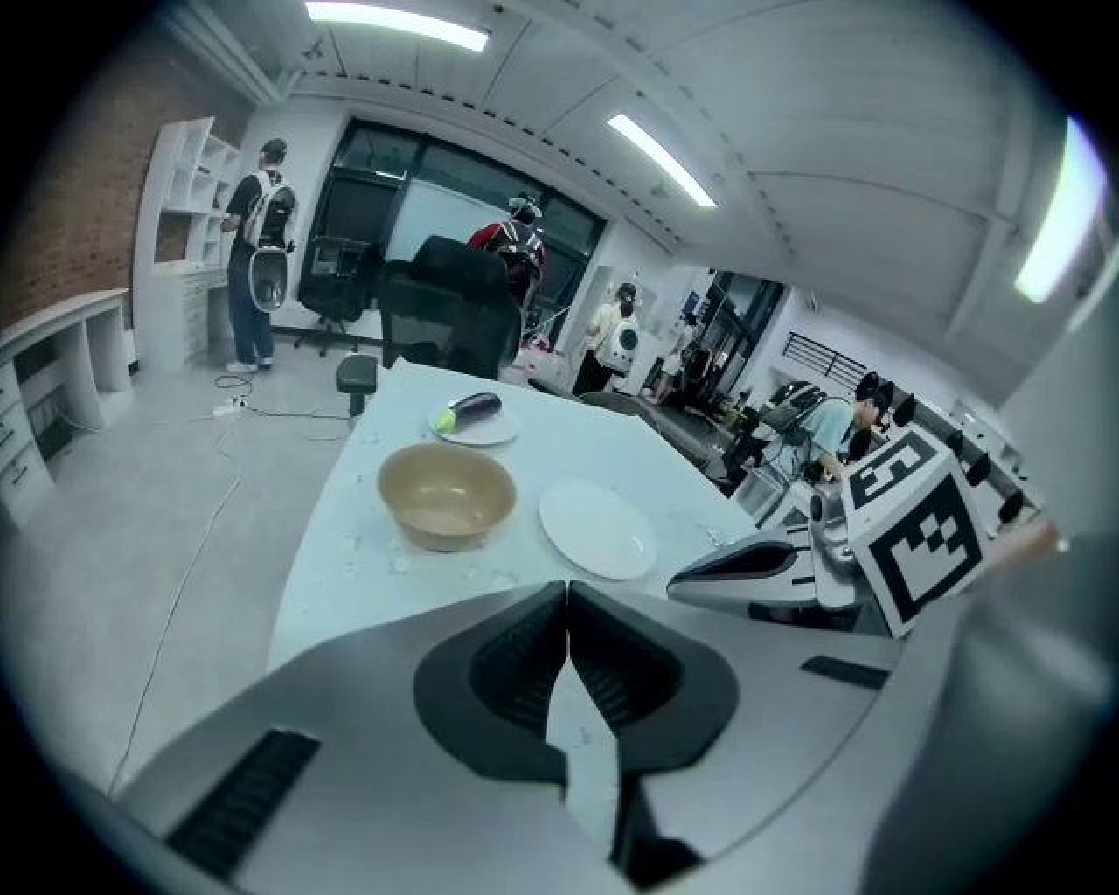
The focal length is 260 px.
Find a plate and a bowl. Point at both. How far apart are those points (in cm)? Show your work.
Plate: at (591, 527), depth: about 30.0 cm
Bowl: at (444, 492), depth: about 24.8 cm
Offset across the image: about 15.8 cm
Depth offset = 30.0 - 24.8 = 5.2 cm
Total distance = sqrt(offset across the image^2 + depth offset^2) = sqrt(15.8^2 + 5.2^2) = 16.6 cm
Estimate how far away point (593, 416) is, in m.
0.672
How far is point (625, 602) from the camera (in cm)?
8.6
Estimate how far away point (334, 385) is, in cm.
160.3
